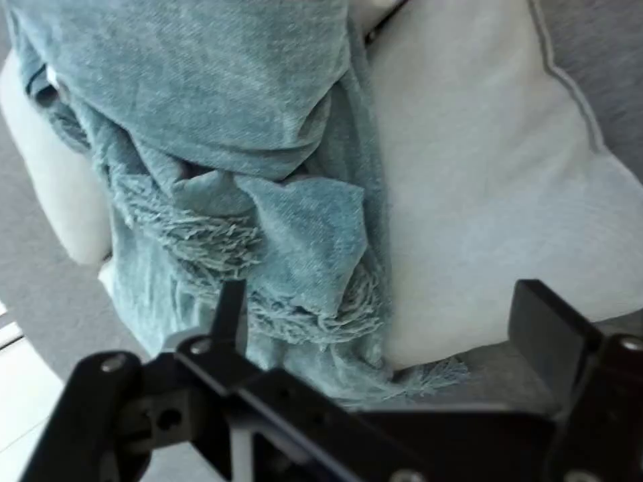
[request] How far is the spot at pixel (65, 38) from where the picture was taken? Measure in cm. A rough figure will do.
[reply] 40
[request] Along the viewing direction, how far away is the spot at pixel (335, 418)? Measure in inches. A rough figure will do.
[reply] 3
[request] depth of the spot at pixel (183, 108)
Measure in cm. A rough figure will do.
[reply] 41
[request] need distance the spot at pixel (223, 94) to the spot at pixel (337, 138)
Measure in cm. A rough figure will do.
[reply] 11
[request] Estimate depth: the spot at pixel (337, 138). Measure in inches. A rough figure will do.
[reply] 17
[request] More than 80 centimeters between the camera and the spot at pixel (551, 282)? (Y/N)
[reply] N.
